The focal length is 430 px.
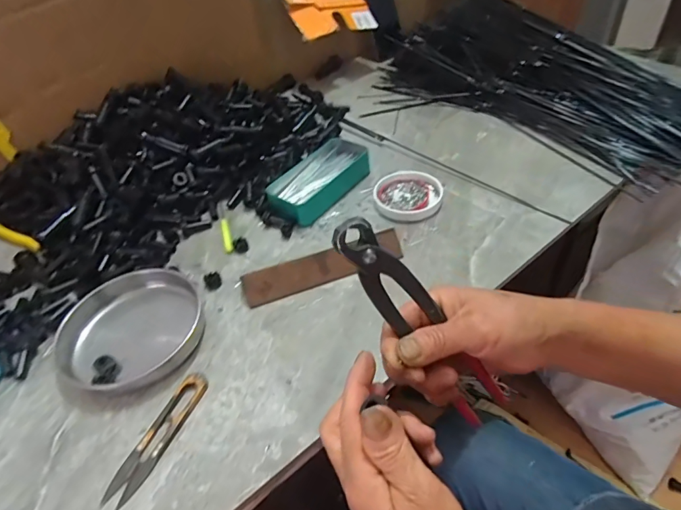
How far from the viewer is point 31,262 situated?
0.564 meters

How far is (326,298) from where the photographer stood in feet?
1.539

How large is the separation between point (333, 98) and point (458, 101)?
231 mm

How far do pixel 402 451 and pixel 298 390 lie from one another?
0.175 meters

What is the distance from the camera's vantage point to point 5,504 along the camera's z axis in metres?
0.367

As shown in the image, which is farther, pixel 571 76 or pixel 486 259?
pixel 571 76

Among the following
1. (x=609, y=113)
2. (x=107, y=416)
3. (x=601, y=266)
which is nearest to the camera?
(x=107, y=416)

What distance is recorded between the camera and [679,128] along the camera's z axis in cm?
57.6

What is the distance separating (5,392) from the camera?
0.447 metres

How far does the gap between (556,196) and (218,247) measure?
444 millimetres

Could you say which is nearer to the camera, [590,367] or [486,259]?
[590,367]

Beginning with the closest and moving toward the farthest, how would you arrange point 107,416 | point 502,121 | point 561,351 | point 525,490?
point 561,351
point 107,416
point 525,490
point 502,121

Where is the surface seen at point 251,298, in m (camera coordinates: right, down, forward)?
(-0.095, 0.048, 0.478)

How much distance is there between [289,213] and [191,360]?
0.701ft

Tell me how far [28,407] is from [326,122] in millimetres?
561

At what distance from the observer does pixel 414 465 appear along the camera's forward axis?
0.234m

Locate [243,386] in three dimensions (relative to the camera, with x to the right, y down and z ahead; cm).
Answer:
(-9.0, 12.4, 40.9)

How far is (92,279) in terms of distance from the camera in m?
0.529

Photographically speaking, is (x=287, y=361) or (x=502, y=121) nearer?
(x=287, y=361)

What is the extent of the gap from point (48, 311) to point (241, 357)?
0.233 meters

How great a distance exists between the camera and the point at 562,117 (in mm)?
655

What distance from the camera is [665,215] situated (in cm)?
72.9

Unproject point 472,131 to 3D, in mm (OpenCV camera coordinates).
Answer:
(216, -201, 695)
